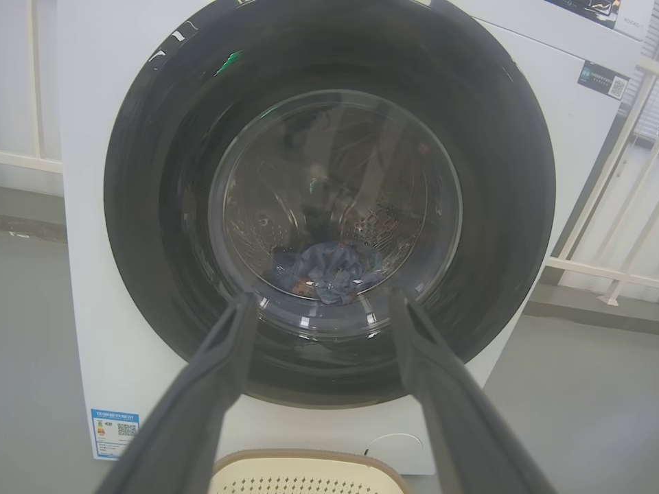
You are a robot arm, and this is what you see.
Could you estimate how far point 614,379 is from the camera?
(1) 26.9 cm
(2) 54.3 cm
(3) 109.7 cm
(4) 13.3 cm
3
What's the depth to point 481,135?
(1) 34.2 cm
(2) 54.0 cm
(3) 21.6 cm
1
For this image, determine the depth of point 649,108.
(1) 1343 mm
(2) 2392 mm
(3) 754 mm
1
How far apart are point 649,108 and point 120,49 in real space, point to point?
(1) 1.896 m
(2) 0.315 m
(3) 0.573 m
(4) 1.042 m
1
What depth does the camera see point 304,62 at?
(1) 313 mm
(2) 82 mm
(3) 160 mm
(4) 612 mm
1
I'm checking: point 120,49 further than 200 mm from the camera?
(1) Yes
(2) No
1
